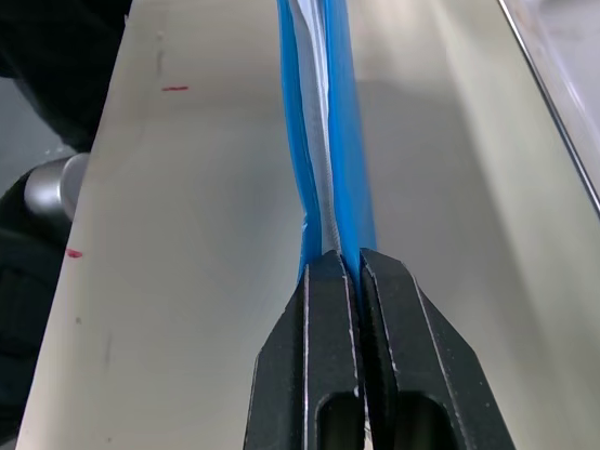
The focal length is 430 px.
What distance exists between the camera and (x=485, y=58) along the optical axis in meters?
0.216

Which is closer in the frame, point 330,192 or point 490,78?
point 330,192

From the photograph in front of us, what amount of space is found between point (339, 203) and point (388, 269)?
2.2 centimetres

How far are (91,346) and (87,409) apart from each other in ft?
0.082

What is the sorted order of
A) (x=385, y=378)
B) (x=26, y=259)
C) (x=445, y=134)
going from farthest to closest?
(x=26, y=259), (x=445, y=134), (x=385, y=378)

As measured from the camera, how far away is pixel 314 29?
0.123m

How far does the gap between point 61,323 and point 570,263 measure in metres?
0.210

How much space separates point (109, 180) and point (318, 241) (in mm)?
167

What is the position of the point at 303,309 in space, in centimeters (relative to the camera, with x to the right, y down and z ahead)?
(0.1, 1.4, 6.9)

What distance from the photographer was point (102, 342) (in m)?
0.176

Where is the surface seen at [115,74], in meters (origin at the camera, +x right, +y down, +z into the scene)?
(-0.113, -0.093, 0.263)

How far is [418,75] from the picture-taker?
0.716 ft

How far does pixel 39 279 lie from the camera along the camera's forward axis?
316 millimetres

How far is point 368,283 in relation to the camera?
0.075m

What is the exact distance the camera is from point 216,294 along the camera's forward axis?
0.583ft

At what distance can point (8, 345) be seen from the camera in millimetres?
289

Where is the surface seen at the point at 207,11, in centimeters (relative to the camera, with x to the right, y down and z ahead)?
(-6.1, -14.0, 28.0)

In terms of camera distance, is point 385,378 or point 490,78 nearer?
point 385,378

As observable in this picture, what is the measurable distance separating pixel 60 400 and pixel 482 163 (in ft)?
0.661

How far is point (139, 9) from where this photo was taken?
0.968 ft

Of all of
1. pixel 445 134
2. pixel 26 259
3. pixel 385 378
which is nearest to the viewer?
pixel 385 378

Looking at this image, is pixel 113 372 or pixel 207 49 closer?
pixel 113 372

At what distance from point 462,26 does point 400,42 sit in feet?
0.116
